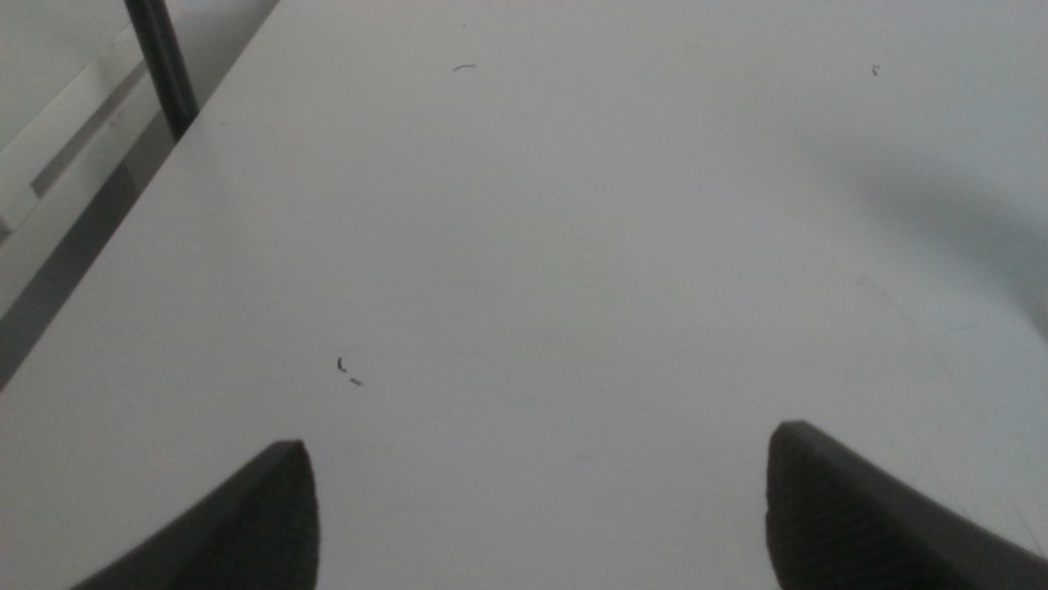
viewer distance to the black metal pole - 411 mm
